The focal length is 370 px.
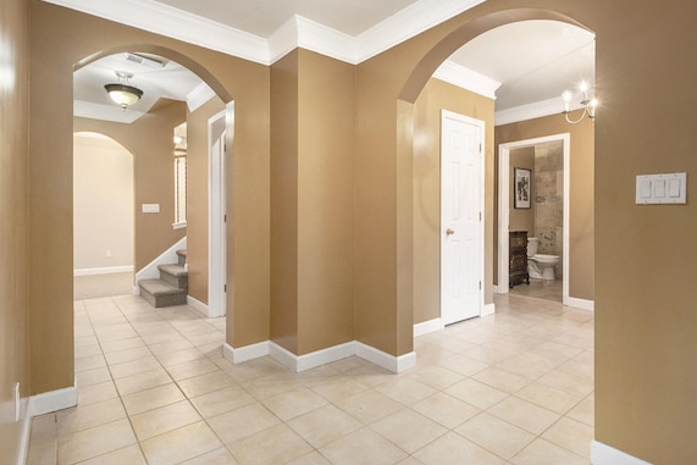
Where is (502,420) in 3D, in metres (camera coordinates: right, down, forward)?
(0.91, 1.10, 2.12)

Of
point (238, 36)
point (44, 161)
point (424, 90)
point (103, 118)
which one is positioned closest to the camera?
point (44, 161)

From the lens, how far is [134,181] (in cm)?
590

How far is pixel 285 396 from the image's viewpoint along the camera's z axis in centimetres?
248

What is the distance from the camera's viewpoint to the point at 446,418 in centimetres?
216

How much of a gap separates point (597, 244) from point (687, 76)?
2.51ft

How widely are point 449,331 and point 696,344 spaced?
2476 mm

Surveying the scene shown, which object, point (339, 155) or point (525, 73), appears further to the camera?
point (525, 73)

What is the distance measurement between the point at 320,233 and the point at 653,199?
6.96 ft

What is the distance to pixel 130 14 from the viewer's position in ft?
8.45

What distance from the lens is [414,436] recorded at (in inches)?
78.2

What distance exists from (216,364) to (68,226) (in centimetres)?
145

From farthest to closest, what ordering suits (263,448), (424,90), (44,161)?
1. (424,90)
2. (44,161)
3. (263,448)

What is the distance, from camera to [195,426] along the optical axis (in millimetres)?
2131

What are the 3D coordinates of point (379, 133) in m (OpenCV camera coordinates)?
(0.25, -0.79, 2.95)

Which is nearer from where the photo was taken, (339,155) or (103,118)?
(339,155)

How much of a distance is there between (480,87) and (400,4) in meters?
1.95

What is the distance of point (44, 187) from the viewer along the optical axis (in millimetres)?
2318

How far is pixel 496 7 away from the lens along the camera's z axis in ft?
6.91

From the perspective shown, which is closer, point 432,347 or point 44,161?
point 44,161

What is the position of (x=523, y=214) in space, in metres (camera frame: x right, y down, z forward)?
(3.38, -0.35, 6.97)

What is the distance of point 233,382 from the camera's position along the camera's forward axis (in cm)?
269

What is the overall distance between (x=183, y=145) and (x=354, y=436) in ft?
25.5
